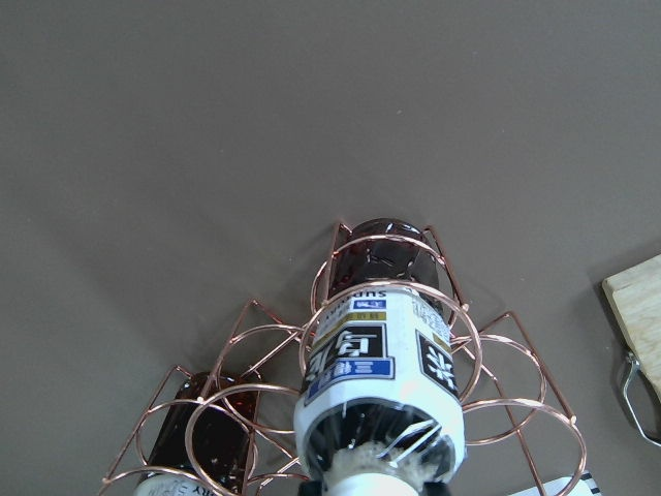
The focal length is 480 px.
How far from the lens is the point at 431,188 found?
0.31 metres

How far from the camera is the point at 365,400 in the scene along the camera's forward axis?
0.16 metres

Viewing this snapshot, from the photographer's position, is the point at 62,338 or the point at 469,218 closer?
the point at 469,218

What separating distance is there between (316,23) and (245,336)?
22.4 cm

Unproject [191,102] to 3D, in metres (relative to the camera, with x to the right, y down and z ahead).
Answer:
(-0.088, -0.090, 0.299)

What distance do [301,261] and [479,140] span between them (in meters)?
0.14

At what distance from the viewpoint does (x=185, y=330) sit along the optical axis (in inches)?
14.58

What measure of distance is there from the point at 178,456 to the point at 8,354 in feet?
0.67

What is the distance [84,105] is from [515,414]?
1.267ft

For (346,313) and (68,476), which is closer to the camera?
(346,313)

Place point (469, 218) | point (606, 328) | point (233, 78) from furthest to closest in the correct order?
point (606, 328), point (469, 218), point (233, 78)

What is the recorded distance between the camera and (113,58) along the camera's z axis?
291 millimetres

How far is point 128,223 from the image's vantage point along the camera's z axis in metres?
0.34

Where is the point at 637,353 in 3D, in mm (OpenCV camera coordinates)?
(213, 75, 332)

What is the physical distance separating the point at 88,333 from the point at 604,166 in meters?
0.39

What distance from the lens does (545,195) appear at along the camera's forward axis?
307 mm

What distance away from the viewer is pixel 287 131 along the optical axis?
302 millimetres

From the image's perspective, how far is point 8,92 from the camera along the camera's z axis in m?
0.30

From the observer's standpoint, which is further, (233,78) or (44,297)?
(44,297)

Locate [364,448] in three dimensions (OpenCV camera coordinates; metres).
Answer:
(0.010, 0.064, 0.152)

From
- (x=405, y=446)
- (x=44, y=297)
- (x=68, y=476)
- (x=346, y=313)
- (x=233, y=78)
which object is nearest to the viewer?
(x=405, y=446)

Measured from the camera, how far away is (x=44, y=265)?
0.35 m

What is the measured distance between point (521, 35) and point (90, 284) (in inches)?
13.25
